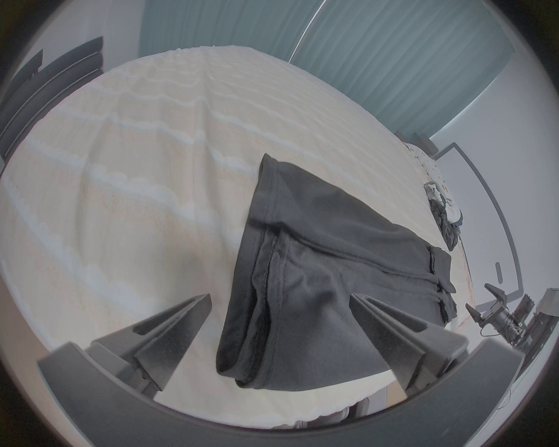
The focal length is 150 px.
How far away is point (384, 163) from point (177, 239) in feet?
1.710

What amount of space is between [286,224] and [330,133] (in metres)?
0.278

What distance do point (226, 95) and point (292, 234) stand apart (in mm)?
266

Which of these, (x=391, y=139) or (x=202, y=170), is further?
(x=391, y=139)

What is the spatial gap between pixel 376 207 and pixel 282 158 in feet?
0.608

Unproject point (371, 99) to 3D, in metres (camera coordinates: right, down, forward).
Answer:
(0.875, -1.181, 1.036)

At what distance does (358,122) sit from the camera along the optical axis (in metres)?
0.497

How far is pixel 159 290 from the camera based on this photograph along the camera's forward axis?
7.5 centimetres

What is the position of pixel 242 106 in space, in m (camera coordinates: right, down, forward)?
(-0.061, -0.195, 0.208)

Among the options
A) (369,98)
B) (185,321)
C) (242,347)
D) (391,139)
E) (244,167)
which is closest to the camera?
(185,321)

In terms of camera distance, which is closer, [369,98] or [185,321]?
[185,321]

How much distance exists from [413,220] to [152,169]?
500mm

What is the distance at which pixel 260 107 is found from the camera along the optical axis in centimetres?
22.7

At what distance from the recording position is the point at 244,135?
0.581ft

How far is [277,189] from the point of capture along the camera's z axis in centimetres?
14.8

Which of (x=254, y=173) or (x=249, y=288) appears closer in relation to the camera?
(x=249, y=288)

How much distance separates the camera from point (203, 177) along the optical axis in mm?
124

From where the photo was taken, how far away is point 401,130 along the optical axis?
1.233m

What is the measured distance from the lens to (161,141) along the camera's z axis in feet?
0.396

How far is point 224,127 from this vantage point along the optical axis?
169mm

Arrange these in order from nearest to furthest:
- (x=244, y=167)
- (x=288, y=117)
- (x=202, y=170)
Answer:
(x=202, y=170), (x=244, y=167), (x=288, y=117)

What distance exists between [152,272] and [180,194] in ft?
0.211

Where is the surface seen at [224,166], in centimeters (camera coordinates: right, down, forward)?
(-5.6, -5.9, 14.3)
